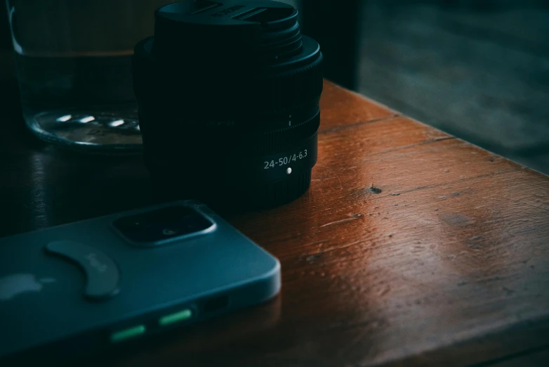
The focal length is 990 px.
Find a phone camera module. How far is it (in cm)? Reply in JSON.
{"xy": [162, 224], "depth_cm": 36.9}
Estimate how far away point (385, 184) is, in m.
0.43
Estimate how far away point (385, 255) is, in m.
0.37
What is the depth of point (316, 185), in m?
0.43
